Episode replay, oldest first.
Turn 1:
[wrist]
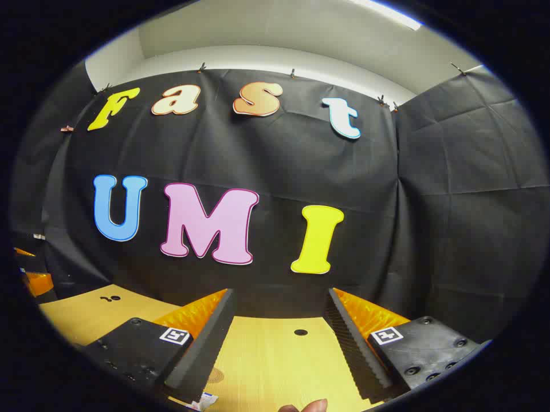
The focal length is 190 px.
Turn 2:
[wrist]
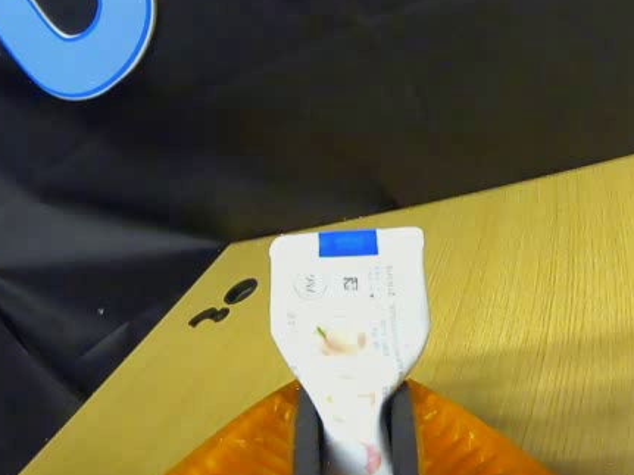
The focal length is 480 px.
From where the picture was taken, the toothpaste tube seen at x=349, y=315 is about 127 millimetres away.
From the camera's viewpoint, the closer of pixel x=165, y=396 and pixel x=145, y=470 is pixel x=145, y=470.
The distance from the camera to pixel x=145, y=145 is 563 millimetres.
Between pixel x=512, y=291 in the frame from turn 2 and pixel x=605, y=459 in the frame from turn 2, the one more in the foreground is pixel x=605, y=459 in the frame from turn 2.
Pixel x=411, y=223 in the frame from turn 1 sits 630 millimetres from the camera.
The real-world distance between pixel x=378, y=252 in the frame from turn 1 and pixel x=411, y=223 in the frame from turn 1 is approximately 208 millimetres.
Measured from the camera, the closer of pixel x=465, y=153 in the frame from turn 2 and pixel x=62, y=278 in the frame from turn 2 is pixel x=465, y=153 in the frame from turn 2.
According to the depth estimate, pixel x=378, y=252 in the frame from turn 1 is 708 millimetres from the camera.
